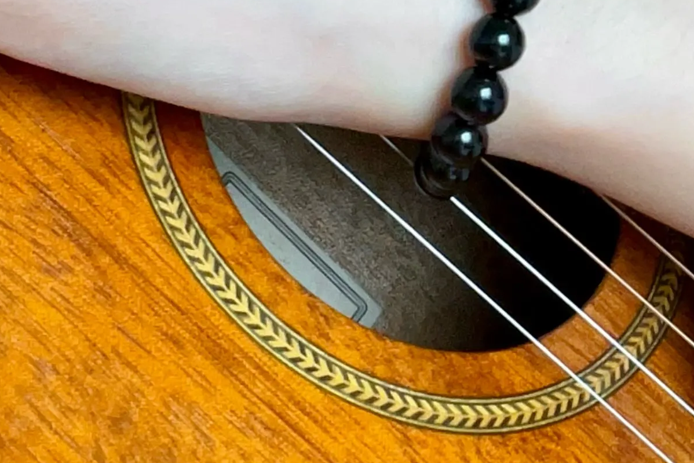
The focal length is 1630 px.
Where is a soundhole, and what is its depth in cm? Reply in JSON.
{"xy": [400, 259], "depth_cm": 32.5}
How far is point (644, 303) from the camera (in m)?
0.304
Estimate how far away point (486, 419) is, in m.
0.279
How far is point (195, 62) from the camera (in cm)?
25.5
